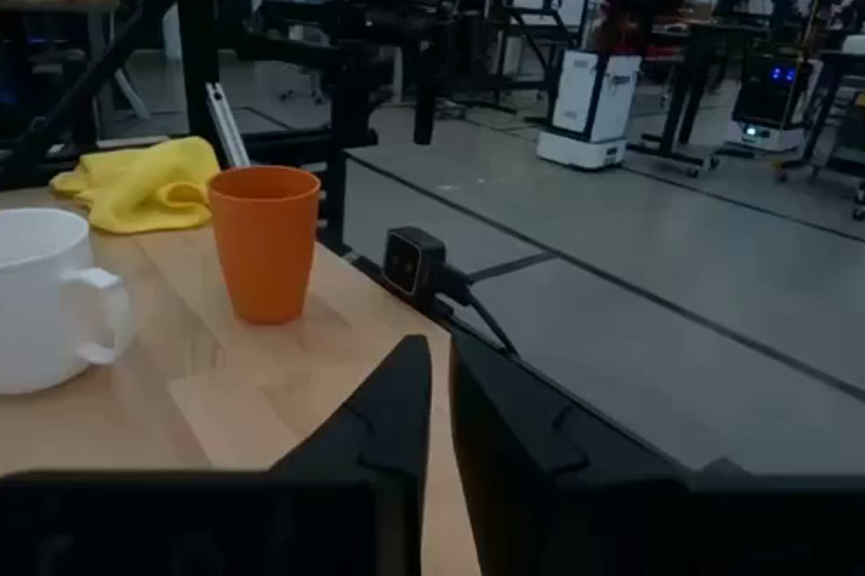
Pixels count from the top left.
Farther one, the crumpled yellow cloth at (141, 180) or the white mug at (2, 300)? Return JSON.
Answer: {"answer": "crumpled yellow cloth"}
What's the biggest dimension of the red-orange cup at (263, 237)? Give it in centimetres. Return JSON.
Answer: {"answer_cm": 12.0}
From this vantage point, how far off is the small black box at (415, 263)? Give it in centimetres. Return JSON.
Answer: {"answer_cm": 45.2}
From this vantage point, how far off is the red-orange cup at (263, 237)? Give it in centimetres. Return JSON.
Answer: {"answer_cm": 38.6}
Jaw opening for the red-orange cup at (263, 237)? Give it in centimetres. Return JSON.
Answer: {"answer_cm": 6.9}
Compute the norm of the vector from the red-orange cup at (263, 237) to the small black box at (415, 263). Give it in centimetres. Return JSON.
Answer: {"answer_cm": 12.6}
